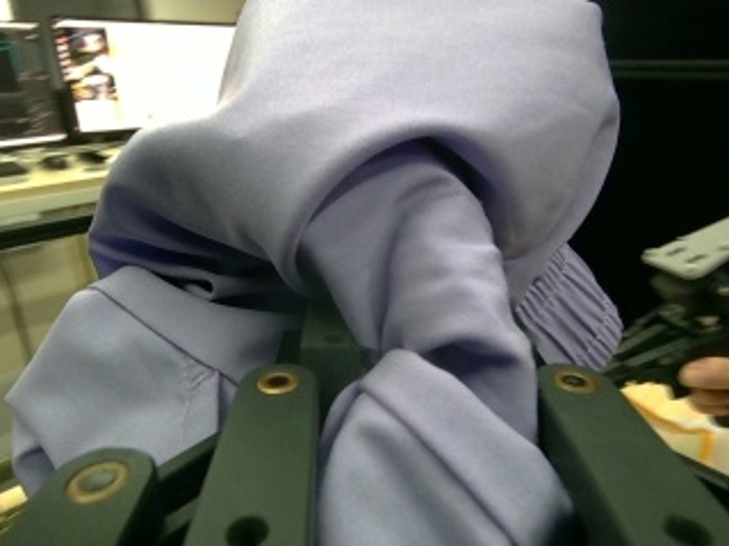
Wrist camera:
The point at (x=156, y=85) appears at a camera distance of 1.61 m.
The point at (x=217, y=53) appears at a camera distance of 1.72 m.
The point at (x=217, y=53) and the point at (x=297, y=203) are 1.87 m apart.
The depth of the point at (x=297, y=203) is 0.09 m.
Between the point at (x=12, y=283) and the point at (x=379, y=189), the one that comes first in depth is the point at (x=379, y=189).
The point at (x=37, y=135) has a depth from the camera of 1.45 m.
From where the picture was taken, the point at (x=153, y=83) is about 1.60 m away.
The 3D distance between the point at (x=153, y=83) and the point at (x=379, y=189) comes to 1.78 m.
